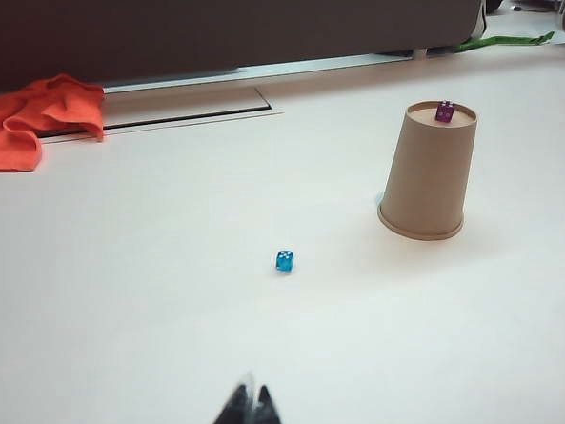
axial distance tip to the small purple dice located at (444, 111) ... 26 centimeters
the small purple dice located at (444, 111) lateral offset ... right by 12 centimeters
